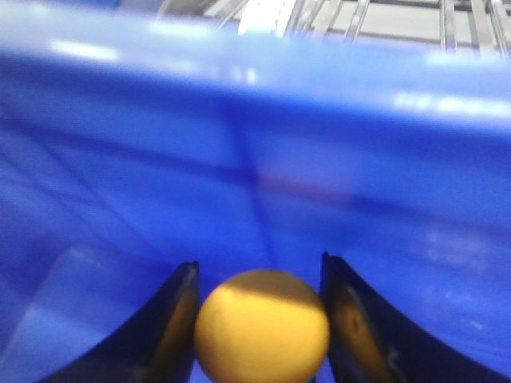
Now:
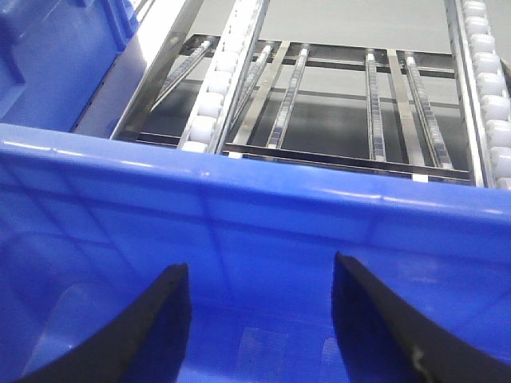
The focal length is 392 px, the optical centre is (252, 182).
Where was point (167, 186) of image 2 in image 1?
[168, 100]
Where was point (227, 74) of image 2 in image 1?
out of view
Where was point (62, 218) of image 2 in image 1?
[21, 157]
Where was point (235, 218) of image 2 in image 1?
[304, 175]
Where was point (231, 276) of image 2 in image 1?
[281, 264]
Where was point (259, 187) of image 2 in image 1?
[379, 105]
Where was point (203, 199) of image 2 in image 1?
[242, 133]
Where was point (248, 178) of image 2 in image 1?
[351, 83]
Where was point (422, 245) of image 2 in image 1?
out of view
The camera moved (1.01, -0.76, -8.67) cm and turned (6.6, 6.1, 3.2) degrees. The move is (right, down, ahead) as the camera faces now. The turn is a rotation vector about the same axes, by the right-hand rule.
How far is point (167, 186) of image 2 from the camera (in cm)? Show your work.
Same point in image 1: (168, 100)
Lens distortion: small
Corrected for the turn = (168, 100) rotated by (-6.6, -6.1, -3.2) degrees = (122, 151)
Disparity in x = 122 - 167 = -45 px
Pixels from centre = 122 - 252 = -130 px
Depth = (focal length × move right - pixels from centre × move ahead) / disparity = (392 × 1.01 - (-130) × (-8.67)) / (-45) = (395.92 - 1127.1) / (-45) = -731.18 / (-45) = 16.2 cm
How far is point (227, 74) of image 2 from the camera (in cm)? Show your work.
Same point in image 1: out of view, so can't triangulate
Depth ≈ 45.8 cm
